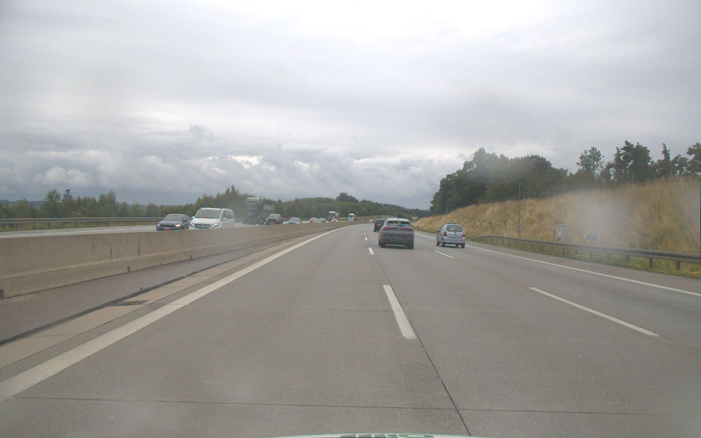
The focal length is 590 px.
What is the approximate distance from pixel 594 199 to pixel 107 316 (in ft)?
144

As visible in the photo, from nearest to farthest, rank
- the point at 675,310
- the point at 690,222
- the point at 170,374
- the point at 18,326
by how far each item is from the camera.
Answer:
1. the point at 170,374
2. the point at 18,326
3. the point at 675,310
4. the point at 690,222

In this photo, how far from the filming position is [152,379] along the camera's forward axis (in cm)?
547

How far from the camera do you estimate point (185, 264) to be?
1790 centimetres

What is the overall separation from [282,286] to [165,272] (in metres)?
4.24

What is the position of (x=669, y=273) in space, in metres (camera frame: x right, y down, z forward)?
(10.87, 1.93, 20.46)

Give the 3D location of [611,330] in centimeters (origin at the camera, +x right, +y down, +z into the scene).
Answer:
(369, 159, 851)

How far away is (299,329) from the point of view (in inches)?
315

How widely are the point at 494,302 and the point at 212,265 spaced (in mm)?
9440

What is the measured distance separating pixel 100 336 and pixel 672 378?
6433 mm

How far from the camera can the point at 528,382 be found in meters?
5.63

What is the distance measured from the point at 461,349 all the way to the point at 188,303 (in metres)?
5.12

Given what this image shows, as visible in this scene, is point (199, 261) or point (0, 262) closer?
point (0, 262)

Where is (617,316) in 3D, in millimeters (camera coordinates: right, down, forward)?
(4366, 1607, 9837)

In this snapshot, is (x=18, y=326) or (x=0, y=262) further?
(x=0, y=262)

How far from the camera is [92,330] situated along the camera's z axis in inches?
302

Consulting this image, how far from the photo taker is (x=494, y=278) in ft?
53.0

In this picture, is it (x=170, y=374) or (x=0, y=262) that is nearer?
(x=170, y=374)

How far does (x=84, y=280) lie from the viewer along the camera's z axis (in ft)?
41.0

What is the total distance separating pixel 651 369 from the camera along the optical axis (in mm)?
6309

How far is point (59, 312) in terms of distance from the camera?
351 inches

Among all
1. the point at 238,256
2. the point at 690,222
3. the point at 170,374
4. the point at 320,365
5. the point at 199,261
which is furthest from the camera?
the point at 690,222

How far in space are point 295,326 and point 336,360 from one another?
2.00 metres
